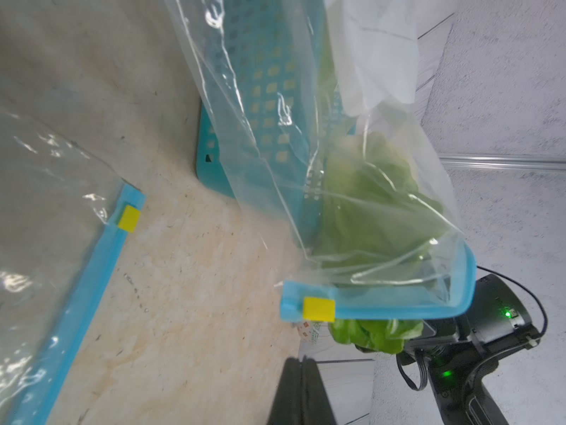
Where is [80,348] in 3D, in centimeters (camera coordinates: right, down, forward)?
(-11.0, 6.9, 12.9)

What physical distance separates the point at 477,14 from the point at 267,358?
67.7cm

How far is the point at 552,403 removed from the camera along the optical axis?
1.623 ft

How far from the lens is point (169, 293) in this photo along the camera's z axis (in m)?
0.186

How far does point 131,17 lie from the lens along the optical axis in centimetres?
13.8

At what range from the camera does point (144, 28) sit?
14.6cm

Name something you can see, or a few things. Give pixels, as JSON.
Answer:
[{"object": "yellow slider", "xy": [318, 309]}]

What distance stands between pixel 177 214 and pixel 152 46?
0.332ft

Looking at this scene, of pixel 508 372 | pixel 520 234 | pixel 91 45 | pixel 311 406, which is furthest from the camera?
pixel 520 234

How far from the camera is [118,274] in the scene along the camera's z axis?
0.146 meters

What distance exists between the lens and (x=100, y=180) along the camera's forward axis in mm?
131

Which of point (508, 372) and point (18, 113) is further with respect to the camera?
point (508, 372)

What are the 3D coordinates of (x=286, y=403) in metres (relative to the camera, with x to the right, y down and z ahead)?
(0.001, 0.049, 0.062)

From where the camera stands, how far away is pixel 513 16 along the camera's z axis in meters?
0.407

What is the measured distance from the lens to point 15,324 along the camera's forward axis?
10.4 centimetres

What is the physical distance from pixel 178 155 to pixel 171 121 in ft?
0.071

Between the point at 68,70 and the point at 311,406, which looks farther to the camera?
the point at 68,70

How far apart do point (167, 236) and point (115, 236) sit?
4.0cm
